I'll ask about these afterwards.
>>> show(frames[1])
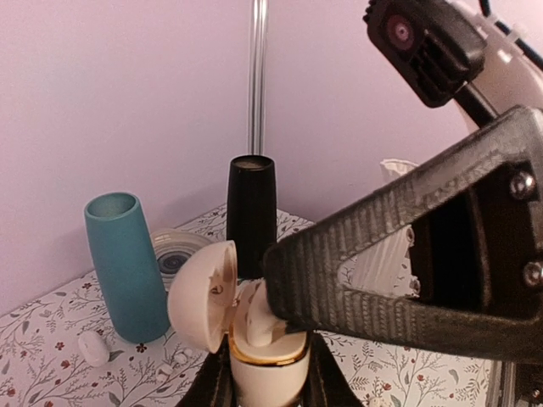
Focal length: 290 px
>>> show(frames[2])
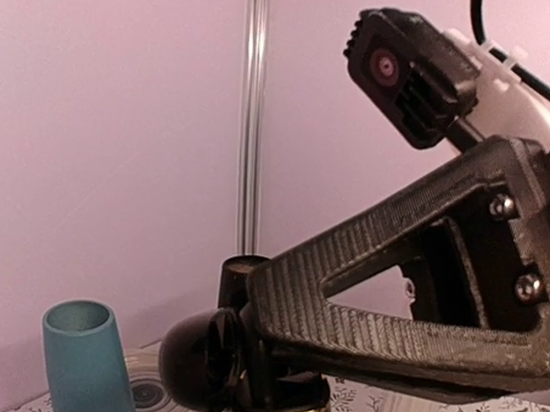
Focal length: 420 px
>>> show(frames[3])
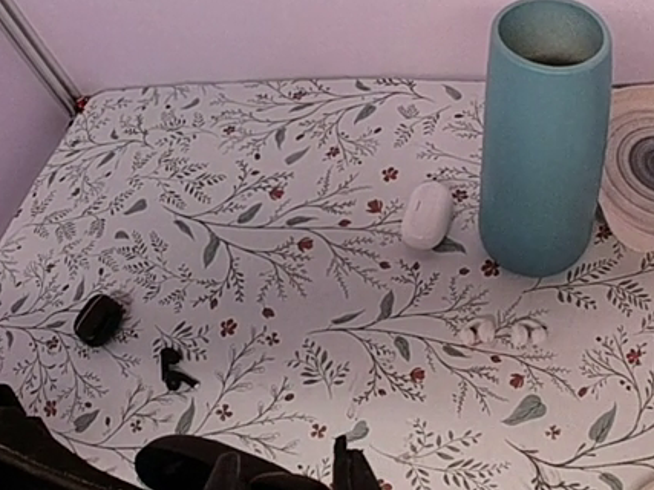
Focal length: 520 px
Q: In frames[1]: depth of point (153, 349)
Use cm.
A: Approximately 36 cm.
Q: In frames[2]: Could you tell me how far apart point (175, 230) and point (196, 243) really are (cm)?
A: Approximately 6 cm.
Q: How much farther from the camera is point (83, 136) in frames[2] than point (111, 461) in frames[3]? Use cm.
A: 12 cm.
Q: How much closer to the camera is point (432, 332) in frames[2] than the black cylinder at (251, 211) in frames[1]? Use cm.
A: 38 cm.
